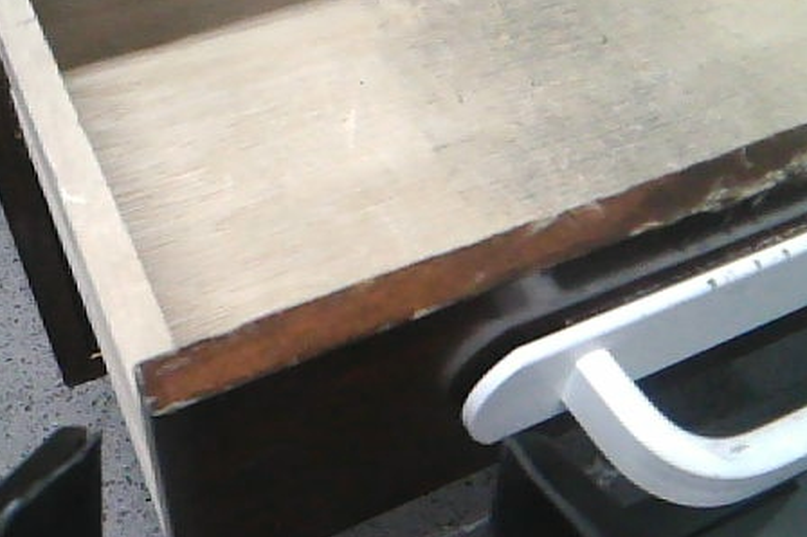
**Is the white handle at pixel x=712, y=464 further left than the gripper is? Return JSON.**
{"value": false}

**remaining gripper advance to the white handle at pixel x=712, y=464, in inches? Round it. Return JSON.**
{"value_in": 1}

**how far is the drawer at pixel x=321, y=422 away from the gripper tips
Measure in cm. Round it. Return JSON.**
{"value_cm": 3}

